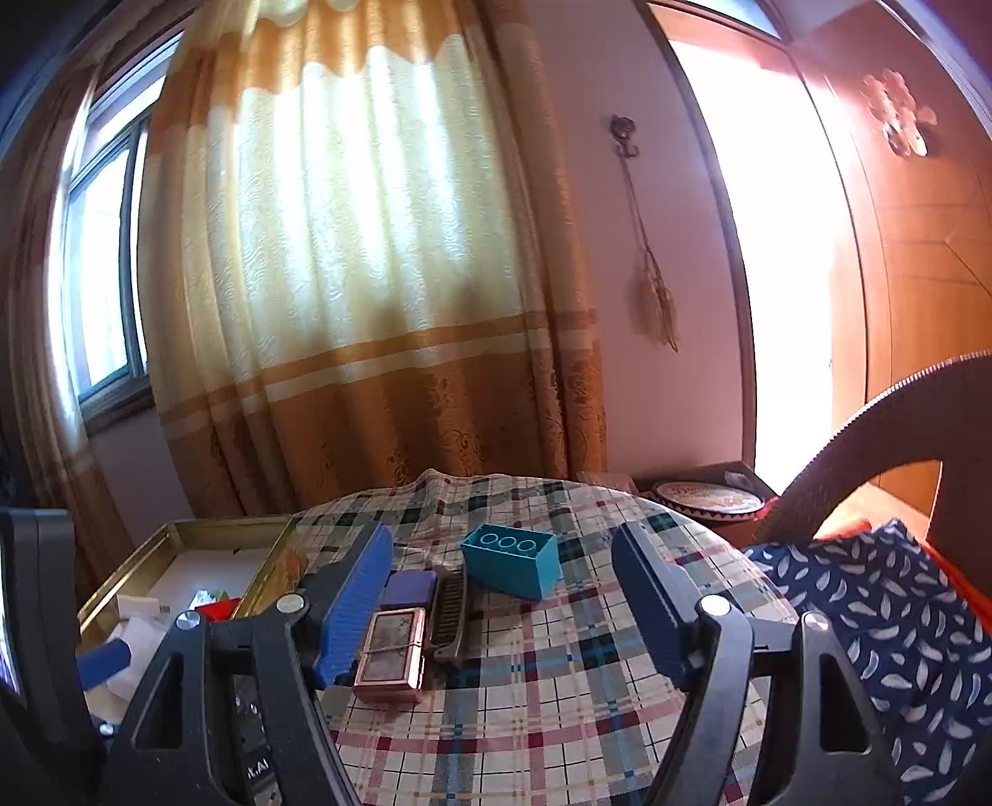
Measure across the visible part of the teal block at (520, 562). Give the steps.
Physical size ≈ 7.3 cm
Edges: (462, 553), (561, 569)
Size in the image = √((561 - 462)² + (569 - 553)²) = 100 px
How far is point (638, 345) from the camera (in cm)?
82.1
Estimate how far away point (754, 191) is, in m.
0.818
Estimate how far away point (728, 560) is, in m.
0.224
